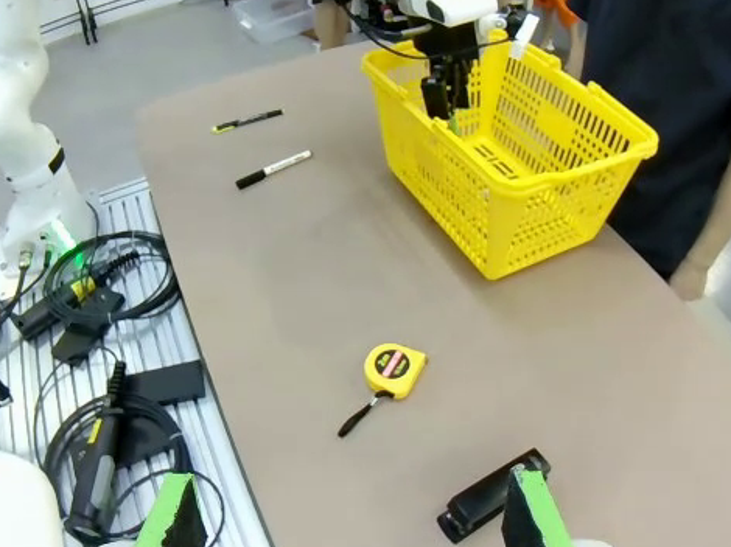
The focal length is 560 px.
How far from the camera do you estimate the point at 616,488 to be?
0.519 m

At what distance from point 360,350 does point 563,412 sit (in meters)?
0.243

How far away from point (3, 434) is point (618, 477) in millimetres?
853

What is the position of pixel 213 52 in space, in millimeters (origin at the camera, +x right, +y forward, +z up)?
(-926, 3227, 1386)

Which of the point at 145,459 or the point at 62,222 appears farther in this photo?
the point at 62,222

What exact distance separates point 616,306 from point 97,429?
0.708m

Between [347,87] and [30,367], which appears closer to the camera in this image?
[30,367]

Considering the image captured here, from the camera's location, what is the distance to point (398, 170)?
83.2 cm

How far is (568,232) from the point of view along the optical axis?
2.269 feet

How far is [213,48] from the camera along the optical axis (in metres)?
3.267

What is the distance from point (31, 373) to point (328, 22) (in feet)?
7.288

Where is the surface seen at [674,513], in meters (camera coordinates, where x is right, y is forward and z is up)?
(0.328, 0.493, -0.247)

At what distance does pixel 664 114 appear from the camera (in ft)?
2.497

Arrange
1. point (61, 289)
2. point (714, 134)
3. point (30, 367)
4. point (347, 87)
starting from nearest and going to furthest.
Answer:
point (714, 134)
point (30, 367)
point (61, 289)
point (347, 87)

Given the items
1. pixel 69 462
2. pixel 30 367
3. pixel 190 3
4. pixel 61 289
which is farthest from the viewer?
pixel 190 3

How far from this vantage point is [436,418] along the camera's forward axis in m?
0.585

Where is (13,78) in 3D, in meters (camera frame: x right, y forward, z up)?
(-0.539, 0.715, 0.312)

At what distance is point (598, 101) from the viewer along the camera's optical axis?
2.232 feet

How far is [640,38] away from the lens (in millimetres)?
743

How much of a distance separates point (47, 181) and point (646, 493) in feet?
3.311

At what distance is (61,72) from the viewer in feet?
10.743

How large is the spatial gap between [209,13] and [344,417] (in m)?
3.921

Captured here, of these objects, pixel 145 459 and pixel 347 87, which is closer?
pixel 145 459
